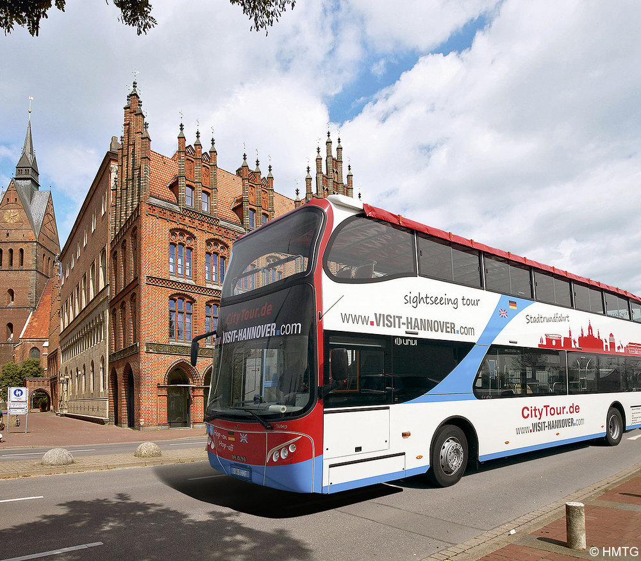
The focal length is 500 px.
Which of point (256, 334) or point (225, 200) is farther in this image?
point (225, 200)

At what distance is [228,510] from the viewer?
6691 mm

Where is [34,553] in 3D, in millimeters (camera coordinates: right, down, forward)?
(-2827, 2697, 4984)

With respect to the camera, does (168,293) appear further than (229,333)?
Yes

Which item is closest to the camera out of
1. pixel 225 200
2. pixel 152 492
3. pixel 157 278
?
pixel 152 492

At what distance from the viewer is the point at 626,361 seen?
1381 centimetres

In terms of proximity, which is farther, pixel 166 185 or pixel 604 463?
pixel 166 185

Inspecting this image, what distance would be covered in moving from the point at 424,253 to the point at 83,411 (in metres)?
42.7

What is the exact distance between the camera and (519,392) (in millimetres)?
9555

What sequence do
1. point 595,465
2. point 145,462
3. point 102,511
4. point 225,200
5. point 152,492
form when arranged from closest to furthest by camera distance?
point 102,511 < point 152,492 < point 595,465 < point 145,462 < point 225,200

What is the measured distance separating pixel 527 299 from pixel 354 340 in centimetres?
528

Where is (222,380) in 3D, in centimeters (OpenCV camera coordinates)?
(-140, 143, 724)

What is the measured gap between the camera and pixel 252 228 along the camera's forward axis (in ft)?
109

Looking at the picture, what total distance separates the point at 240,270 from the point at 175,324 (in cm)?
2244

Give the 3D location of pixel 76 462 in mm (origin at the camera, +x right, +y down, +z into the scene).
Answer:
(-5750, 4292, 11898)

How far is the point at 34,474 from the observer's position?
1029 centimetres

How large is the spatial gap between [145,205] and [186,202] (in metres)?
3.21

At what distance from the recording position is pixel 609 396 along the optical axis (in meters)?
12.7

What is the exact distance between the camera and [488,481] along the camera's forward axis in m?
8.45

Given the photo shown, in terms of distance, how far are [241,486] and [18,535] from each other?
354cm

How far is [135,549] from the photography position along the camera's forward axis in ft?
16.6

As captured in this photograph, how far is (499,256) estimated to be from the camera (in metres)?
9.86

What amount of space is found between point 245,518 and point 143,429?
23.0 m
